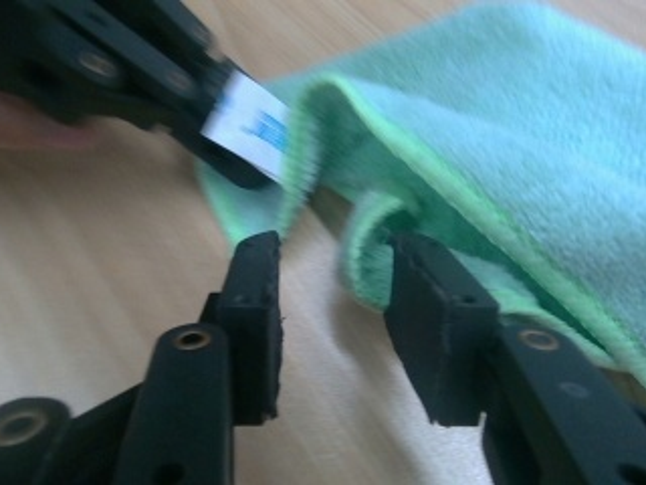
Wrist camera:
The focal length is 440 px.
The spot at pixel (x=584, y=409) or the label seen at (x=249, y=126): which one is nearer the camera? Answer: the spot at pixel (x=584, y=409)
